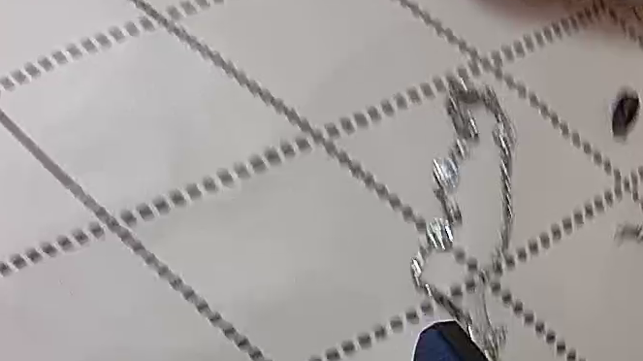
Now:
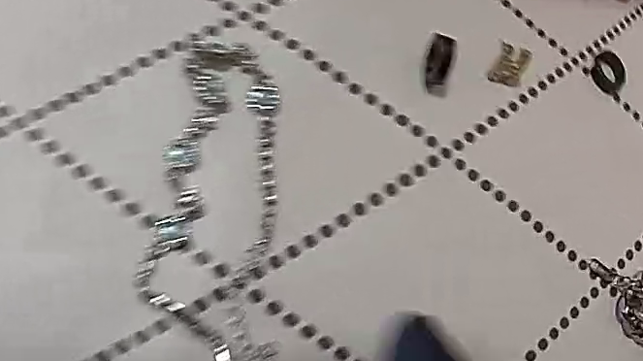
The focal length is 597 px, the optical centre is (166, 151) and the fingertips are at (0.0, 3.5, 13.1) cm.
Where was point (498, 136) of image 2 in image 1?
out of view
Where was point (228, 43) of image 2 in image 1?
[477, 86]
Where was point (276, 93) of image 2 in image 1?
[512, 129]
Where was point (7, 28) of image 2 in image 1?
[300, 55]
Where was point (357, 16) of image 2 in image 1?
[566, 70]
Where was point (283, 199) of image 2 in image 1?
[516, 213]
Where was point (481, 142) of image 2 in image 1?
out of view
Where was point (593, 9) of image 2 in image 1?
out of view
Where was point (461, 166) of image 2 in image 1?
[636, 197]
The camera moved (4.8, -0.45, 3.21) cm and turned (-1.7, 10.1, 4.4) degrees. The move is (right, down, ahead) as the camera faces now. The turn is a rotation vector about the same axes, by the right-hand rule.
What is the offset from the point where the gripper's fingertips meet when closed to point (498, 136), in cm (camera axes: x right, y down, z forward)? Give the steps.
Match in image 1: out of view, so can't triangulate
Estimated depth ~ 14.4 cm
Right of the camera ~ 9.0 cm
Down from the camera ~ -0.4 cm
Offset = (right, down, depth) - fingertips = (9.0, -0.4, 14.4) - (0.0, 3.5, 13.1) = (9.0, -3.9, 1.3) cm
Between the fingers? no
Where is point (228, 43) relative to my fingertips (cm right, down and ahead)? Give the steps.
Match in image 1: (477, 86)
Lens distortion: too large to triangulate
Estimated depth ~ 14.9 cm
Right of the camera = (x - centre x) * depth / focal length = (228 - 166) * 14.9 / 597 = 1.5 cm
Down from the camera = (y - centre y) * depth / focal length = (43 - 151) * 14.9 / 597 = -2.7 cm
Offset = (right, down, depth) - fingertips = (1.5, -2.7, 14.9) - (0.0, 3.5, 13.1) = (1.5, -6.2, 1.8) cm
Between the fingers? no
